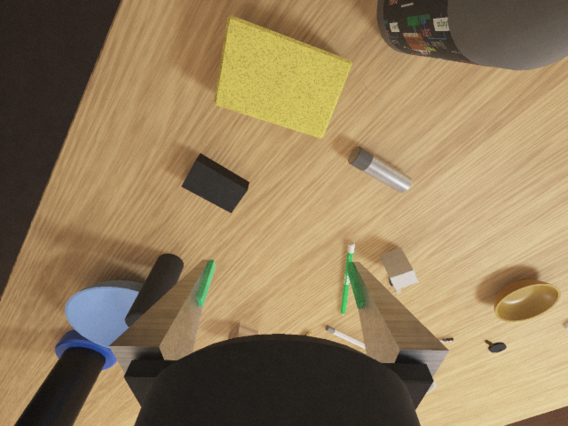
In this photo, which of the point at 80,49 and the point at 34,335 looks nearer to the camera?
the point at 34,335

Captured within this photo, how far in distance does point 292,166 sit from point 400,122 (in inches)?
4.22

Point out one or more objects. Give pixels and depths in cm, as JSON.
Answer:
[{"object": "battery", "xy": [379, 169], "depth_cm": 25.0}, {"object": "block", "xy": [216, 184], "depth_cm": 25.7}, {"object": "sponge", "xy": [279, 78], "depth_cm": 19.5}, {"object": "bowl", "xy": [102, 310], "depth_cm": 37.1}, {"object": "pencil", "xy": [346, 280], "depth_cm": 34.9}, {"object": "cylinder", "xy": [155, 285], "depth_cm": 28.6}]

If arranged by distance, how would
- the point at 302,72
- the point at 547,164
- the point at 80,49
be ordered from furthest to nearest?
the point at 80,49 > the point at 547,164 > the point at 302,72

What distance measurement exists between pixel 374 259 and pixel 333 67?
0.23 metres

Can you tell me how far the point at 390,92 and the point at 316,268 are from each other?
217 mm

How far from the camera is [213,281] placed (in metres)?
0.36

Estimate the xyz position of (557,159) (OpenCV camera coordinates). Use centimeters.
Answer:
(27.4, -5.4, 26.7)

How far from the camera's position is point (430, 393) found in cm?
55.4

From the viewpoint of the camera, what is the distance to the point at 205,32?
204mm

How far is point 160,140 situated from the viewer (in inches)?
9.84

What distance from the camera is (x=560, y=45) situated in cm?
9.7

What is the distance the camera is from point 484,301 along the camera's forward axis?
0.39 m

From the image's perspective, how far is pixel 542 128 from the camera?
0.817ft

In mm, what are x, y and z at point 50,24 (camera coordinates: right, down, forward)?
(-326, -263, 372)

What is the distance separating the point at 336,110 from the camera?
23.7 cm

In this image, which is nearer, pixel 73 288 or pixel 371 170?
pixel 371 170

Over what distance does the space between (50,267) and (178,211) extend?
19.9cm
